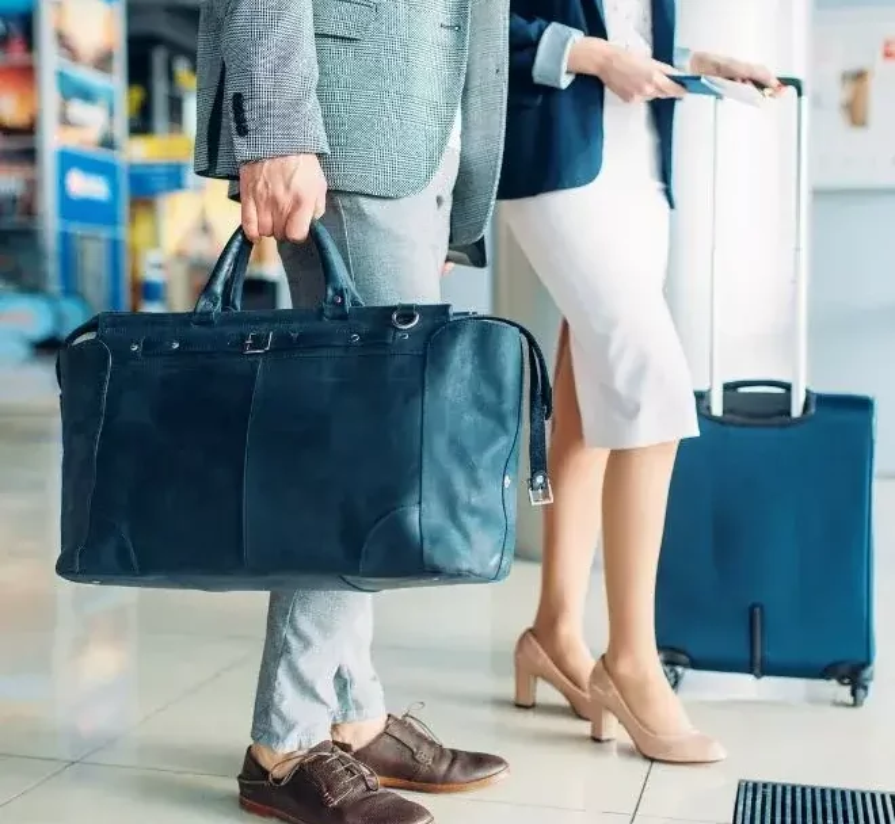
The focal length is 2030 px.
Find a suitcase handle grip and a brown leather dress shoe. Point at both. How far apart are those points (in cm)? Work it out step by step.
Suitcase handle grip: pixel (798, 267), depth ~ 327.3 cm
Brown leather dress shoe: pixel (426, 760), depth ~ 272.4 cm
Offset in the image plane ~ 92.0 cm
Depth offset = 327.3 - 272.4 = 54.9 cm
Total distance = sqrt(offset in the image plane**2 + depth offset**2) = sqrt(92.0**2 + 54.9**2) = 107.1 cm
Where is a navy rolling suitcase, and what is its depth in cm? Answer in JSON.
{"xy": [770, 522], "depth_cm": 315.9}
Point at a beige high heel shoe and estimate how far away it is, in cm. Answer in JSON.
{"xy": [638, 732], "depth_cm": 285.1}
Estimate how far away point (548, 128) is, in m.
2.857
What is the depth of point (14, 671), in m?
3.385
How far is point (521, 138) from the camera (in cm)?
288.7
